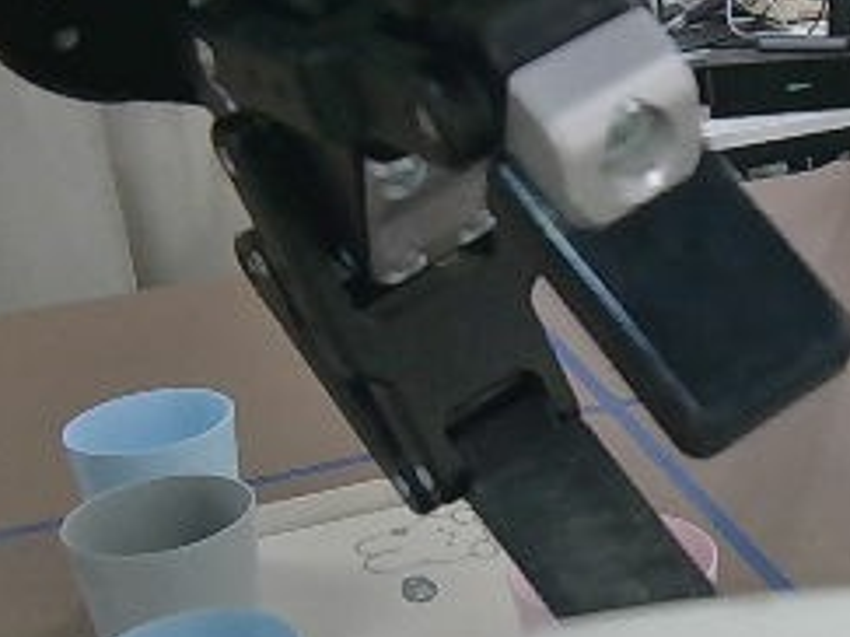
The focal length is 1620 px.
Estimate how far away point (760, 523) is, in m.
0.791
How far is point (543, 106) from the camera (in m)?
0.179
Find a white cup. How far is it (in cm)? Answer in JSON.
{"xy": [159, 547], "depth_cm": 68.0}
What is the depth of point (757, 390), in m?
0.194
